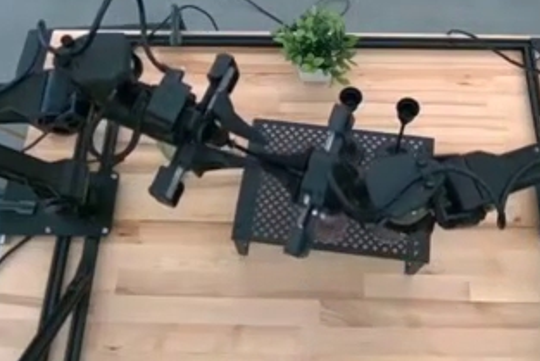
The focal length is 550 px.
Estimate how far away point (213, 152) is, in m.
0.605
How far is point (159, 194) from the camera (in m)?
0.578
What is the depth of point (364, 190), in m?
0.607
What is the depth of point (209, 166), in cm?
63.1
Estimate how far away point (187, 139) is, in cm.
61.1
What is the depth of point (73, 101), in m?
0.598
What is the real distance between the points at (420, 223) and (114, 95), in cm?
35.9
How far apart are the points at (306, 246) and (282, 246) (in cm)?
2.7
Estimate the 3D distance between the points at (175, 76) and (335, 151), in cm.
20.2
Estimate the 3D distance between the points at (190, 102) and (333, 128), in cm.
16.3
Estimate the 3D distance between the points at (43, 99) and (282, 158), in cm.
27.8
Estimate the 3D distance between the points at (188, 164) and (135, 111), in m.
0.091
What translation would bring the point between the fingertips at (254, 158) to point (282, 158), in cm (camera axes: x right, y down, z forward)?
3.5, -0.1, -1.7
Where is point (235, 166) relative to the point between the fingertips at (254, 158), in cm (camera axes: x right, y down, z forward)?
-1.6, 0.7, -4.7
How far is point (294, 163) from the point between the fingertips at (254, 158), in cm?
5.6
